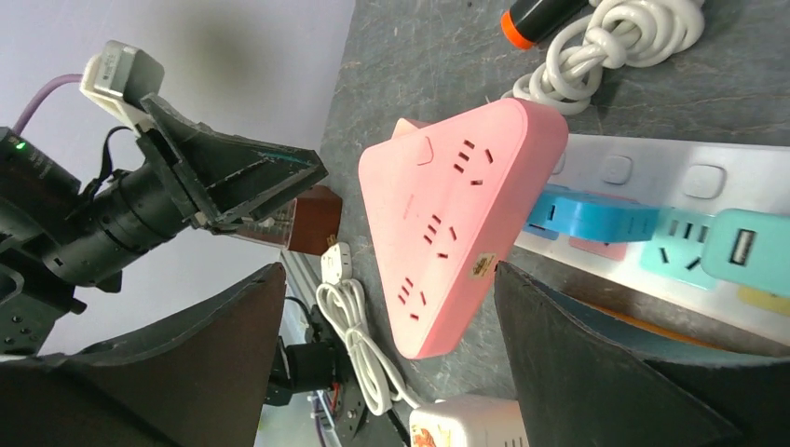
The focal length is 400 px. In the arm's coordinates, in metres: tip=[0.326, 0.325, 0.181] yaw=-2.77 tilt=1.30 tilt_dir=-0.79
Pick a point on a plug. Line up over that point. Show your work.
Plug: pixel (747, 246)
Spot straight below the gripper: (611, 283)
Offset right in the picture ≈ 0.082 m
Offset up in the picture ≈ 0.007 m
Picture right, in the arm's axes = (cos(yaw), sin(yaw)) = (cos(-2.77), sin(-2.77)) = (-0.932, -0.363)
Picture up, in the arm's axes = (-sin(yaw), cos(yaw)) = (0.363, -0.932)
Move = offset right · picture right + offset up · picture up = 0.082 · (-0.932, -0.363) + 0.007 · (0.363, -0.932) = (-0.074, -0.036) m
Goal = tip + move = (0.326, 0.325) + (-0.074, -0.036) = (0.252, 0.289) m
Distance to move = √((-0.074)² + (-0.036)²) = 0.082 m
Already lined up (within 0.02 m)? 0.082 ≥ 0.02, so no
